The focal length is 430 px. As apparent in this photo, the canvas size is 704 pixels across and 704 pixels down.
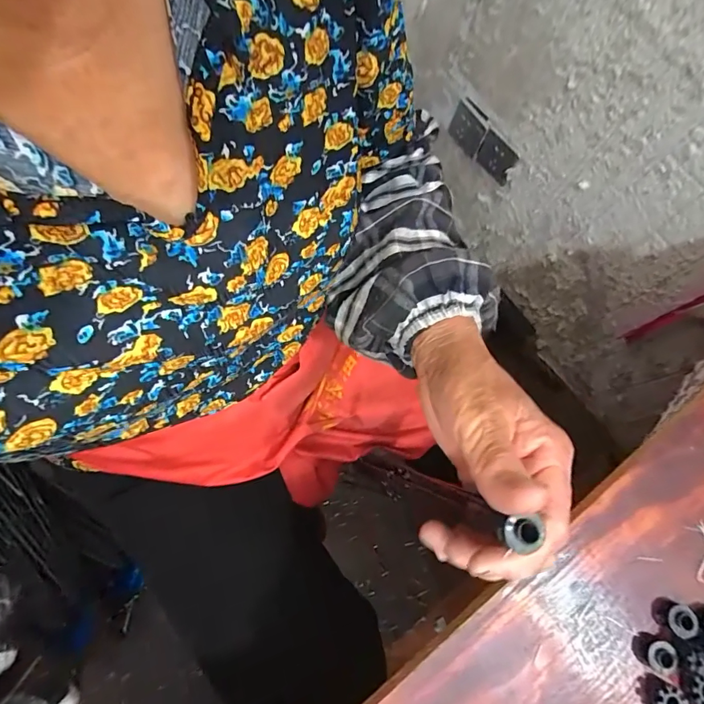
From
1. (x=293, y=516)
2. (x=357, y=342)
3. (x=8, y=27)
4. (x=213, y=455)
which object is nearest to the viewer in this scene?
(x=8, y=27)

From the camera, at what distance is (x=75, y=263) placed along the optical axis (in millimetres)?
173

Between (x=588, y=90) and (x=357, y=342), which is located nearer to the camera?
(x=357, y=342)

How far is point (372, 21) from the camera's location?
8.26 inches

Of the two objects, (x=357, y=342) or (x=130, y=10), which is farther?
(x=357, y=342)

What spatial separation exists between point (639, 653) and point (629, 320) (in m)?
0.725

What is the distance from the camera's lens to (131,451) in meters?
0.349

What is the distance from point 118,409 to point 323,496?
0.425 meters

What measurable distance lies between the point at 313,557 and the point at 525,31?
0.817 meters

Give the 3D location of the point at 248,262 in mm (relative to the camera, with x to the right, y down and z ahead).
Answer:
(-53, -46, 221)

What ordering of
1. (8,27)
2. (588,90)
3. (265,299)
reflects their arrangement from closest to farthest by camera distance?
(8,27) < (265,299) < (588,90)

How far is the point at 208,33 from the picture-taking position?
5.95 inches

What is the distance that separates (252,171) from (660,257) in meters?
0.777

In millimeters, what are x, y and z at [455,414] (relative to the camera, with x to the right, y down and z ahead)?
(53, 32, 221)

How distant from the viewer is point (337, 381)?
1.583ft

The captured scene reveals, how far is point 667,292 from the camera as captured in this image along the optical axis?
29.47 inches

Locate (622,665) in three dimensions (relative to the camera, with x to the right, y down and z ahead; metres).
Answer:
(0.174, 0.201, 0.276)

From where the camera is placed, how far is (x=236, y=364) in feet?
1.016

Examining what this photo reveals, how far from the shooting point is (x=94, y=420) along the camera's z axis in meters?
0.222

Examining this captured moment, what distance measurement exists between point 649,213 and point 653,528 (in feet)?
1.929

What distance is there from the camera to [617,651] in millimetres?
279

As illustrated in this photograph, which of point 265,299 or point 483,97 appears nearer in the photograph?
point 265,299

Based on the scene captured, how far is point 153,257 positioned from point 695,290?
82.5cm
